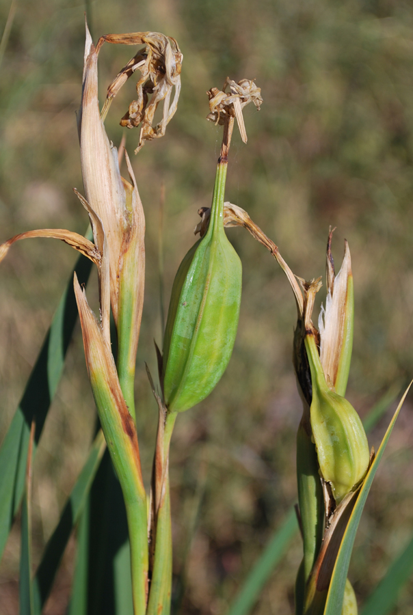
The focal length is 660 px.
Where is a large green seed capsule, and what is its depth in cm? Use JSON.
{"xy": [202, 312], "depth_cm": 20.8}
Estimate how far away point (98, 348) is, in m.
0.21
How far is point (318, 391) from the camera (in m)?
0.21
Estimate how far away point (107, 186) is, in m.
0.21
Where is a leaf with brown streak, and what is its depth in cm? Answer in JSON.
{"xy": [109, 395], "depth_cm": 20.8}
